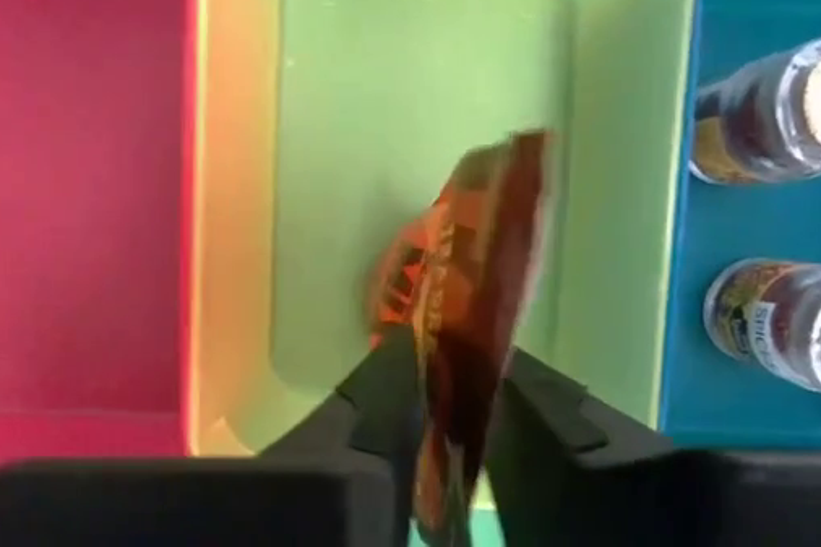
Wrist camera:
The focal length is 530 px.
(1) What is the fingertip distance to the yellow-green tray near <609, 206>? (in mm) Tell me briefly.
Solution: approx 96 mm
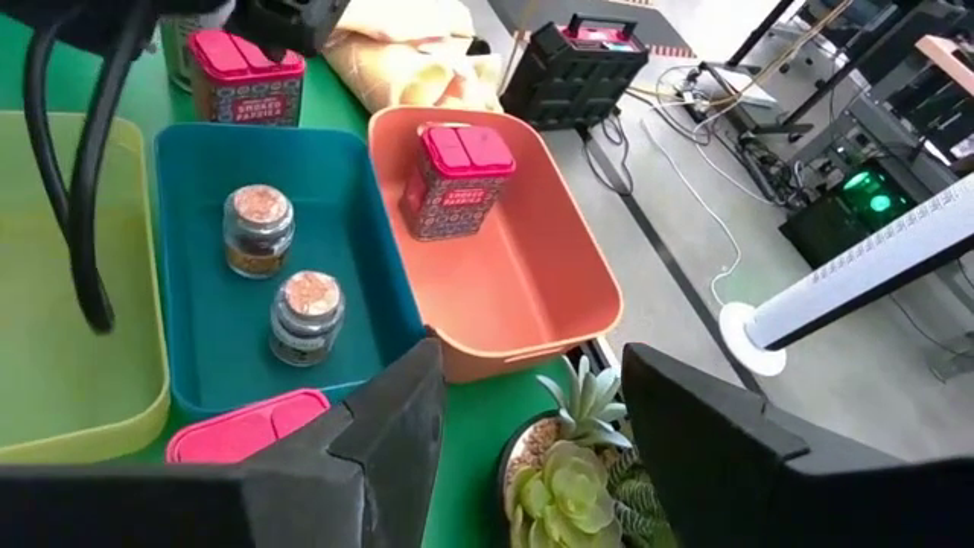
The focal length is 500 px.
(2) What is the fingertip distance to the potted succulent near <571, 487>? (in mm) Tell me briefly.
Solution: approx 167 mm
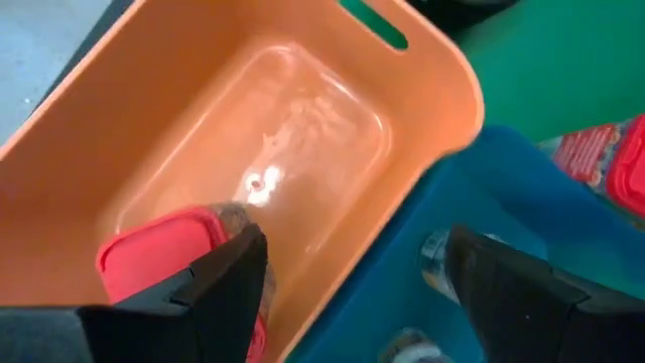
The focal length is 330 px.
(3) What is the fingertip distance to the pink-red cube near <161, 252>? (in mm) Tell me briefly.
Solution: approx 66 mm
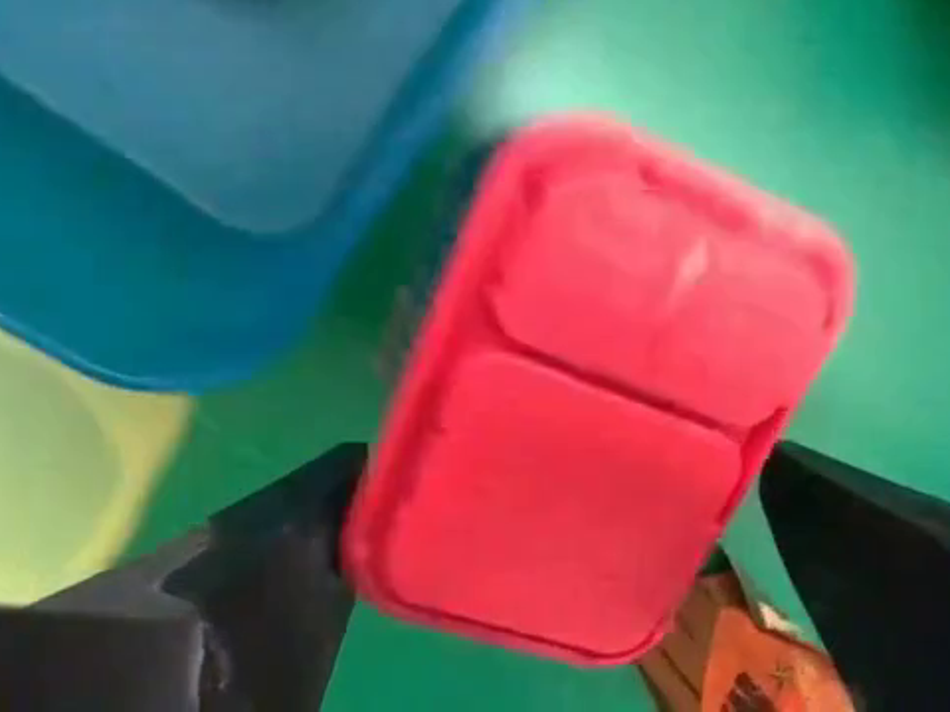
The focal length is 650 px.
(4) What is the fingertip distance to the pink-red cube near <594, 386>? (in mm) Tell me briefly.
Solution: approx 43 mm
